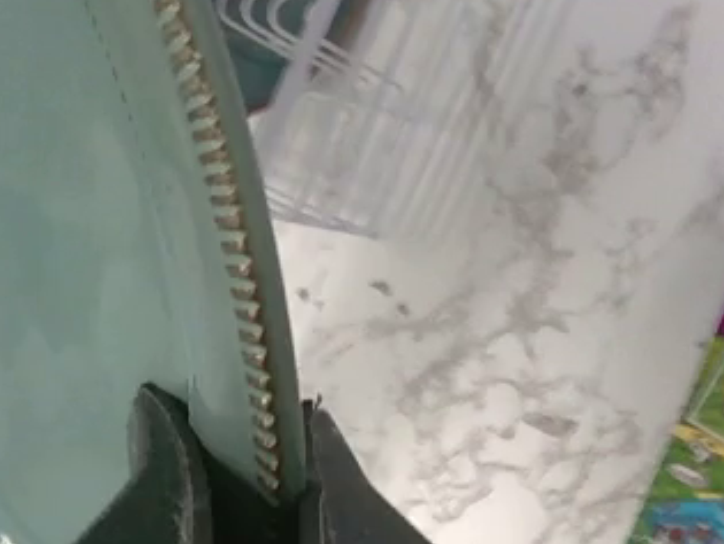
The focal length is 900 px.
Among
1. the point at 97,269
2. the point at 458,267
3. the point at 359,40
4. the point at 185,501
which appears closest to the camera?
the point at 185,501

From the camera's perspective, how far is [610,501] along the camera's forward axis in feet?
1.185

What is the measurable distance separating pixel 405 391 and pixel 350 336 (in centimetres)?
5.2

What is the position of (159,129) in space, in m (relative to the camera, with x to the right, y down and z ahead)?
(-0.024, -0.017, 0.107)

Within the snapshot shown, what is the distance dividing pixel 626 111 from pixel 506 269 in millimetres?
87

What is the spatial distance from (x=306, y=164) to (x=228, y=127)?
45.3 centimetres

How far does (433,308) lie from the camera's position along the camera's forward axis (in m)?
0.451

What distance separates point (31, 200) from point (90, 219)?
0.022 metres

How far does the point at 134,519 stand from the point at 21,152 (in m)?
0.094

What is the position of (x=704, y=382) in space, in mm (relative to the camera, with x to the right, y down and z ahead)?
(118, 39, 321)

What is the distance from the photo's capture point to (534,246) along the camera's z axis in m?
0.419

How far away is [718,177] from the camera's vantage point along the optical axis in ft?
1.204

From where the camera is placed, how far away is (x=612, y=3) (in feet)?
1.394

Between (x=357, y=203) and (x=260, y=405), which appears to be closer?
(x=260, y=405)

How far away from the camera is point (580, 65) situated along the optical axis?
429 millimetres

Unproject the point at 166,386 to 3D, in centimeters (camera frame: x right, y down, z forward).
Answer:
(-3.1, 1.8, 13.9)

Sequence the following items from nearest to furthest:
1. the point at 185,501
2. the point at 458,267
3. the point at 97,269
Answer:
the point at 185,501 → the point at 97,269 → the point at 458,267

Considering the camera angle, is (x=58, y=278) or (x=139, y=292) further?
(x=58, y=278)

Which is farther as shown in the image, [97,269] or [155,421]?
[97,269]

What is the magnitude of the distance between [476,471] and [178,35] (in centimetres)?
33.6

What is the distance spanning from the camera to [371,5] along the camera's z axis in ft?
1.795

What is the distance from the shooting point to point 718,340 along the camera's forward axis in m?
0.322

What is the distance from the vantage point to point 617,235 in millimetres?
392
